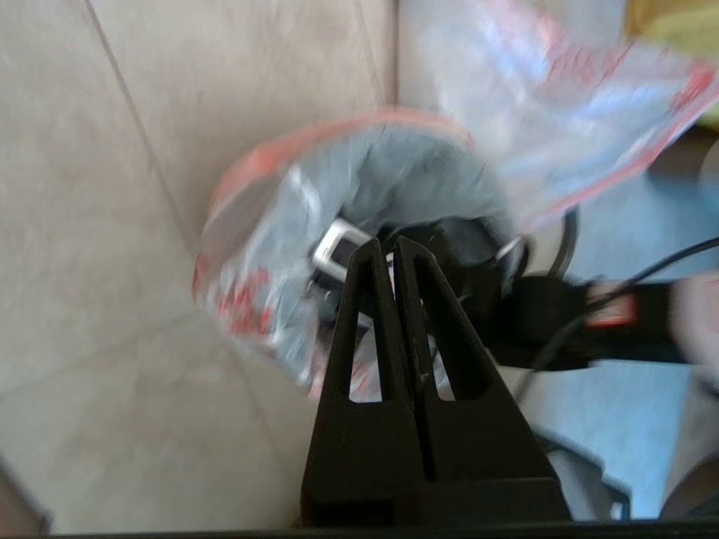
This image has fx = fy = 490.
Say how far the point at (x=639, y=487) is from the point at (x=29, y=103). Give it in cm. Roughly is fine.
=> Straight line: 146 cm.
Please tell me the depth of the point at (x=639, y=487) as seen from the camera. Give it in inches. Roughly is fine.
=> Around 48 in.
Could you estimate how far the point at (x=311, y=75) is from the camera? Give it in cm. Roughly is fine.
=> The point at (x=311, y=75) sits about 63 cm away.
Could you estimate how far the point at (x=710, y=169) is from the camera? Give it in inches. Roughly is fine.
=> I'd say 30 in.
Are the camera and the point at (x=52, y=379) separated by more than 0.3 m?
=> yes
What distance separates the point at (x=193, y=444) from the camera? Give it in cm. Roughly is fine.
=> Roughly 68 cm.
